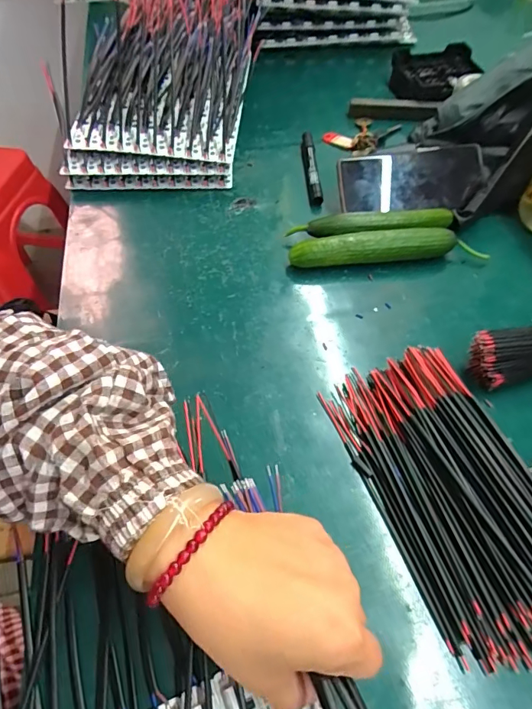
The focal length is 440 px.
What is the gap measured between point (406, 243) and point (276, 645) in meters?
0.37

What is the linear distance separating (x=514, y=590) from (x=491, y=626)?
0.03 m

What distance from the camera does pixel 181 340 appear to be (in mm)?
396

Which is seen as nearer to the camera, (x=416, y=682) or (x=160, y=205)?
(x=416, y=682)

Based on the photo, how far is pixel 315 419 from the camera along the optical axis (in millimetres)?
355

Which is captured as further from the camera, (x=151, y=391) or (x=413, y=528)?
(x=413, y=528)

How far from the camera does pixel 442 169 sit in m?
0.49

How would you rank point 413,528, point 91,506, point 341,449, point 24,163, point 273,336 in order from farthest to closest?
point 24,163 → point 273,336 → point 341,449 → point 413,528 → point 91,506

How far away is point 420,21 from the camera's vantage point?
2.692ft

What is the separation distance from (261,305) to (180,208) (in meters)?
0.18

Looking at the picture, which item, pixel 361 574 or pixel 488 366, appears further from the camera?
pixel 488 366

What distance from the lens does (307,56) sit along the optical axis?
0.76 m

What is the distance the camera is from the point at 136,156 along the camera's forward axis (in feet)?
1.68

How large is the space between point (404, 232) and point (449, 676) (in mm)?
367

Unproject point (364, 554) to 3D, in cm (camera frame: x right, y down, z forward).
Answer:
(6.7, 13.6, 29.8)

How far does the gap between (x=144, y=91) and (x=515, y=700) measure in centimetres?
68.6

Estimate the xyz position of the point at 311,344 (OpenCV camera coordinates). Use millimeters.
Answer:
(41, -9, 397)

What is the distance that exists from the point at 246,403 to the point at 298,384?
0.05 meters

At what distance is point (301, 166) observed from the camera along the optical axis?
555 millimetres

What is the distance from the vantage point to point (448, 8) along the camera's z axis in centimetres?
84.1

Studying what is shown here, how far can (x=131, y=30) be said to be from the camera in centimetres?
56.5

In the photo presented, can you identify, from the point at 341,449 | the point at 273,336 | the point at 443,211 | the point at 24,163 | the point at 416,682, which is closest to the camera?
the point at 416,682

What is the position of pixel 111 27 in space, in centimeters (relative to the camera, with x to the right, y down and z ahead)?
(-20.7, -43.7, 58.2)
